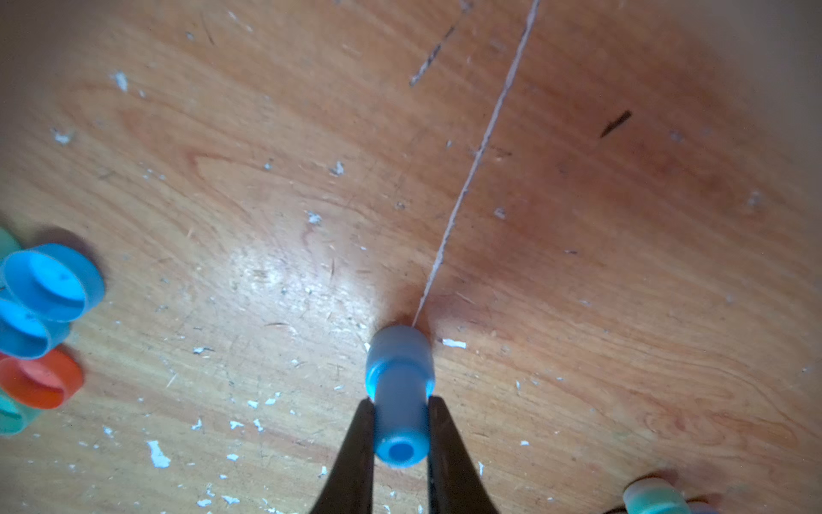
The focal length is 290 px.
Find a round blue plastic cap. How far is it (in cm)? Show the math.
Location: (400, 361)
Edges: (370, 396), (429, 396)
Apparent span = 429 − 370 = 59 px
Physical span ≈ 1.9 cm
Depth = focal length × physical span / apparent span = 290 × 1.9 / 59 = 9.3 cm
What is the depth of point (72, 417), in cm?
13.5
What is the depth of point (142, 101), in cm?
8.6
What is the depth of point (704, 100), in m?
0.085
